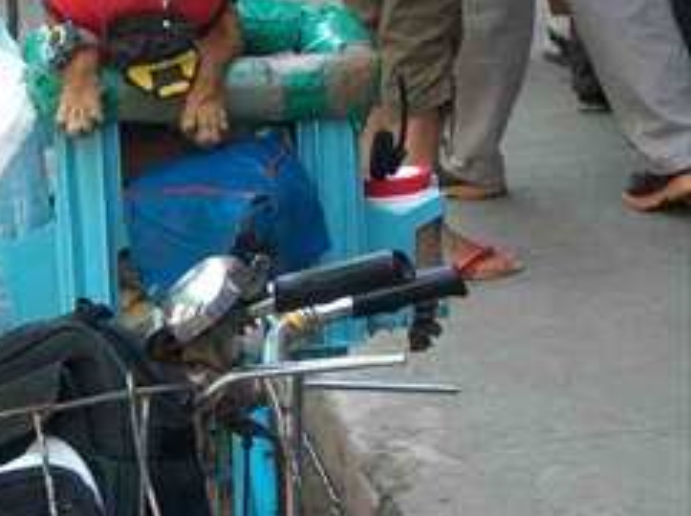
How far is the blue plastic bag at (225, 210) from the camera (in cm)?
349.4
